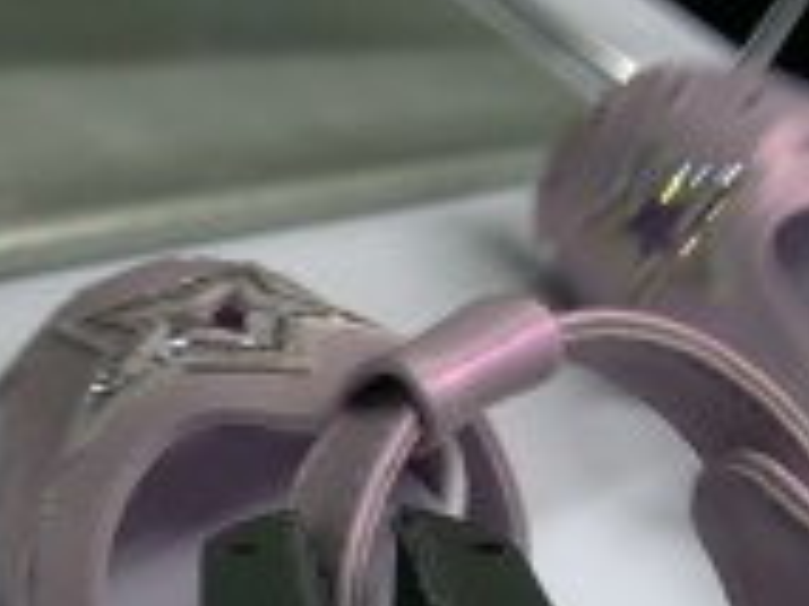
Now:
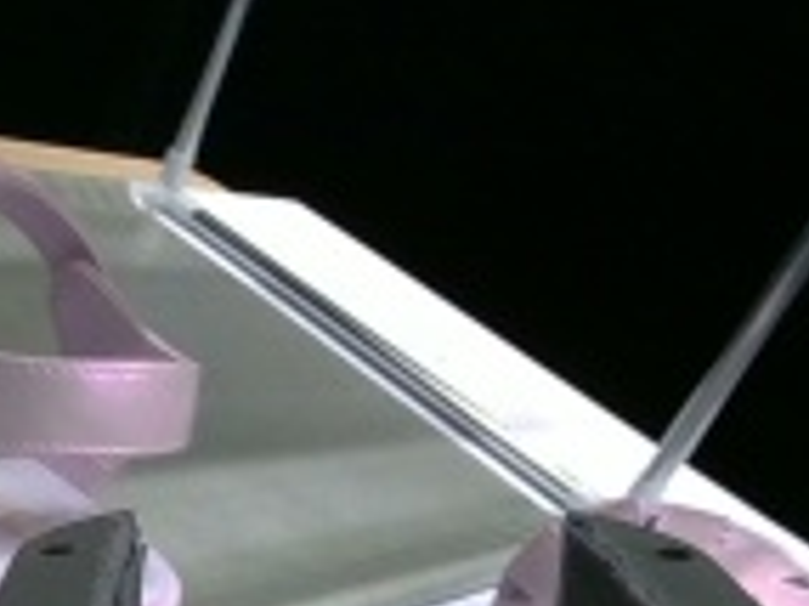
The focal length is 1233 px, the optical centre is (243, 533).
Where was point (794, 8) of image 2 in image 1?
out of view
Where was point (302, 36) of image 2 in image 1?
out of view
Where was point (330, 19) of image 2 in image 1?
out of view
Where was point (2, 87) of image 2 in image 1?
out of view
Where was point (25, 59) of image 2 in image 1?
out of view
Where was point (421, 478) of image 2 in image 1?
[461, 58]
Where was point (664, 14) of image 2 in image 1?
out of view
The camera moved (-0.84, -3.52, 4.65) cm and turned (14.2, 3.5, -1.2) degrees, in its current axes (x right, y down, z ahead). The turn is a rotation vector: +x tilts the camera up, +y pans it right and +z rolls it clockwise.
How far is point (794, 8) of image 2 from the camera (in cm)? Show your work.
Match in image 1: out of view, so can't triangulate
Depth ≈ 117.9 cm
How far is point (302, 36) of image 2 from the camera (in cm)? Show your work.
Match in image 1: out of view, so can't triangulate
Depth ≈ 156.5 cm
